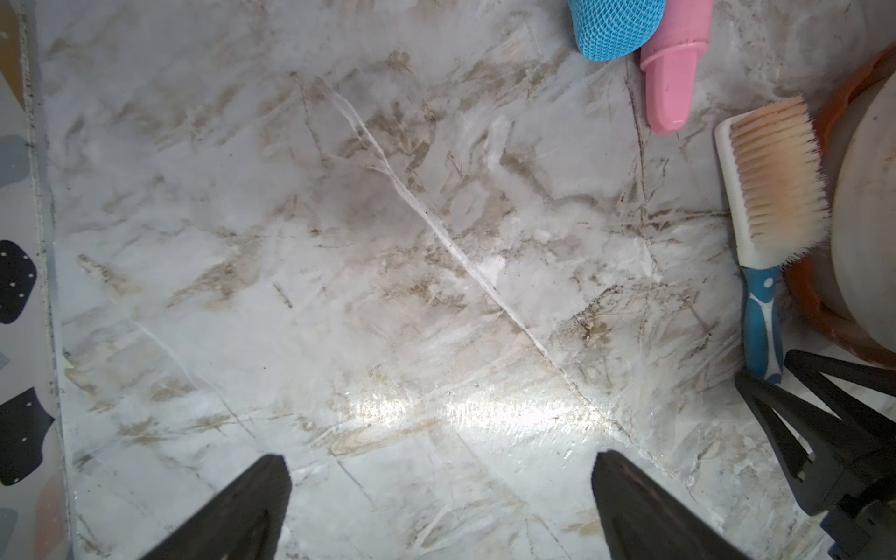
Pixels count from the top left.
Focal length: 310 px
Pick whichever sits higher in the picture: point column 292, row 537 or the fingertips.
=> the fingertips
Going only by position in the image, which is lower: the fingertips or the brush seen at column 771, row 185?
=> the fingertips
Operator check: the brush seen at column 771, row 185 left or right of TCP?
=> right
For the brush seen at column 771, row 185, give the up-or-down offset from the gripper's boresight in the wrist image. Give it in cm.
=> up 6 cm
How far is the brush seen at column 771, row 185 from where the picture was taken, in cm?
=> 19 cm
